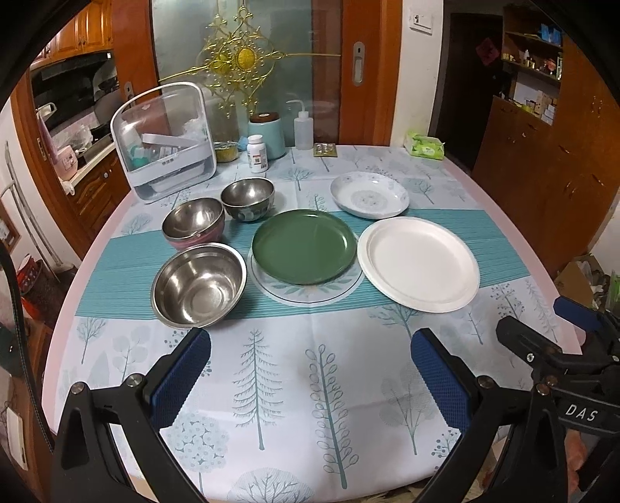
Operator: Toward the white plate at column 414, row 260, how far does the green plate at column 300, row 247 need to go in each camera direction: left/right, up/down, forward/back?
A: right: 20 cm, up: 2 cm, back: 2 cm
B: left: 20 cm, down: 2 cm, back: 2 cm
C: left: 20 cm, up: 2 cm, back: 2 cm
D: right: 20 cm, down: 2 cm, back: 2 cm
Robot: D
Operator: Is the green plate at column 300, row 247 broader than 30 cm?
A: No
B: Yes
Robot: A
